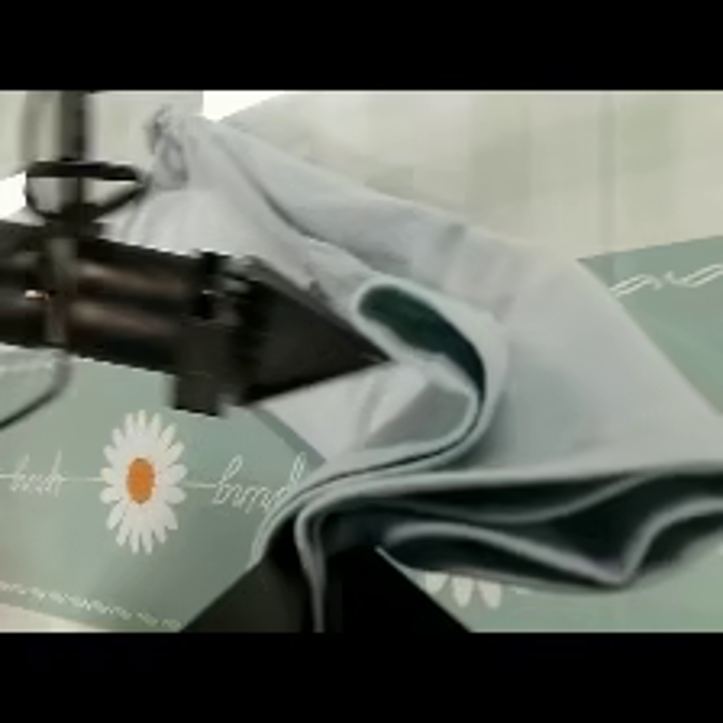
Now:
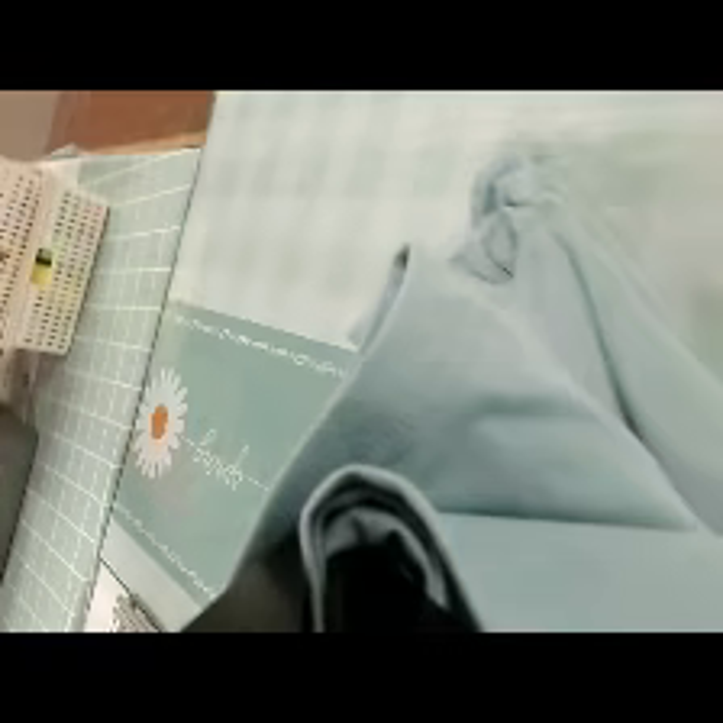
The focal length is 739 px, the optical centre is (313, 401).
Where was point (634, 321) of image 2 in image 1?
[334, 205]
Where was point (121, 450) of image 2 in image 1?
out of view
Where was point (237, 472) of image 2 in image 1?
[57, 475]
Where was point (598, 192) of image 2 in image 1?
[288, 131]
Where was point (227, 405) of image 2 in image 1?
[34, 422]
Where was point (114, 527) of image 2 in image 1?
out of view
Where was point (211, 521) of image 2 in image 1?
[42, 531]
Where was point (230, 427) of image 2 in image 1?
[42, 440]
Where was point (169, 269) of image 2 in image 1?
out of view
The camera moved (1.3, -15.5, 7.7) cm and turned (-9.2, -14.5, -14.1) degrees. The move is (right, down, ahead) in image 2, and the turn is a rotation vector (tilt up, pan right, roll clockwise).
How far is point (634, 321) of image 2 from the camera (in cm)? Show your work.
In image 1: (334, 205)
Lens distortion: small
Corrected for the turn = (334, 205) rotated by (9.2, 14.5, 14.1) degrees = (602, 95)
Shift in y = 95 - 321 = -226 px
Pixels from centre = 95 - 401 = -306 px
Depth = (focal length · move down - pixels from centre · move ahead) / shift = (739 · (-15.5) - (-306) · 7.7) / (-226) = (-11454.5 - (-2356.2)) / (-226) = -9098.3 / (-226) = 40.3 cm
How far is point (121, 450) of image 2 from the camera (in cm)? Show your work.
In image 1: out of view, so can't triangulate
Depth by eye ≈ 91.2 cm
